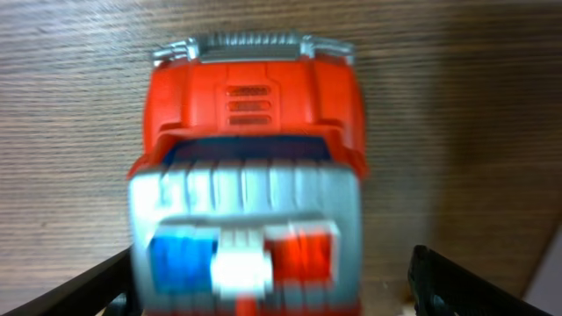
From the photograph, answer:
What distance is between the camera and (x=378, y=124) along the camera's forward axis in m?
0.112

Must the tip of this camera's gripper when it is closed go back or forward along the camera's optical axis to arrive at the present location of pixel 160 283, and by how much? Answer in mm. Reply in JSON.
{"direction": "back", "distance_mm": 44}

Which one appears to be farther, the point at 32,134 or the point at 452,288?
the point at 32,134

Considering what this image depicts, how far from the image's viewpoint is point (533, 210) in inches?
5.07

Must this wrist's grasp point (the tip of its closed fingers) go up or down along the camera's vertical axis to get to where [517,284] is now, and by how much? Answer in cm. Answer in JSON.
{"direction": "down", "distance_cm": 3.2}

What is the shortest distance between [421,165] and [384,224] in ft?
0.104

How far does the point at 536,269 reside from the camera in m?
0.142

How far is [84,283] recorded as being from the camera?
6.6 centimetres

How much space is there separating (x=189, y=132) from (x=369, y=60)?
0.072m

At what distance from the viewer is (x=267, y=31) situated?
0.324 ft

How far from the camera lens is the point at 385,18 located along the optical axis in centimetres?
9.8

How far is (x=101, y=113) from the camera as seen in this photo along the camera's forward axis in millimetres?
109

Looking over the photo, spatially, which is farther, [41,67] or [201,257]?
[41,67]

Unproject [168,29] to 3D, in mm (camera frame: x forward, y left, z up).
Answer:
(98, 39, 45)

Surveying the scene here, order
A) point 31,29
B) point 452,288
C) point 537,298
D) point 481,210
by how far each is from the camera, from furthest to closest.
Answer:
point 537,298 → point 481,210 → point 31,29 → point 452,288

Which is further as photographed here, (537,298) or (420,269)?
(537,298)

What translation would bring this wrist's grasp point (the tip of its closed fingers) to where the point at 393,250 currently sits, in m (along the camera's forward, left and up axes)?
(0.041, -0.055, -0.010)

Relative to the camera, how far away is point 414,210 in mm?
128

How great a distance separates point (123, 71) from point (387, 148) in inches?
4.16

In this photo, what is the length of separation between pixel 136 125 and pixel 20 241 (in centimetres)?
8.5

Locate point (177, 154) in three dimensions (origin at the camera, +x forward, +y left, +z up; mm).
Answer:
(58, 21, 1)

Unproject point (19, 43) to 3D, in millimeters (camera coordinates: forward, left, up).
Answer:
(99, 92, 41)

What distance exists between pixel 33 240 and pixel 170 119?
0.121m

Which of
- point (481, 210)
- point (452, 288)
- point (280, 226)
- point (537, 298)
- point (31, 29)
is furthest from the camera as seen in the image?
point (537, 298)

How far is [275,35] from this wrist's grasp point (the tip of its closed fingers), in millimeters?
76

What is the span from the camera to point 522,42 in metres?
0.102

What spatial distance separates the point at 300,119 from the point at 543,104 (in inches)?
4.35
